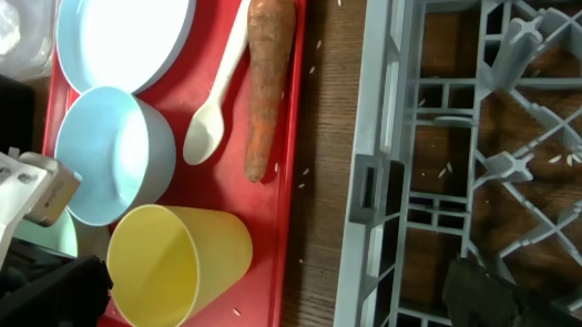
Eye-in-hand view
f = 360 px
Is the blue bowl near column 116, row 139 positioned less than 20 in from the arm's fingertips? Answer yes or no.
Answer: yes
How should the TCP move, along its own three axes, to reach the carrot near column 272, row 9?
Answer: 0.1 in to the left, 2.0 in up, 7.9 in forward
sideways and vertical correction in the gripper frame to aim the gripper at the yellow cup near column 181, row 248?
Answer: 2.9 in to the left, 4.7 in down
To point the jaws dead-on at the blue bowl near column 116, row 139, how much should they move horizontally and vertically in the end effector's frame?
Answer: 6.2 in to the left, 2.8 in down
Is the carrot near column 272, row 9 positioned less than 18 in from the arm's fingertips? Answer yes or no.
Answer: yes
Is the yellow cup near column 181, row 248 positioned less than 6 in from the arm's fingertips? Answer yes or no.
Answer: no
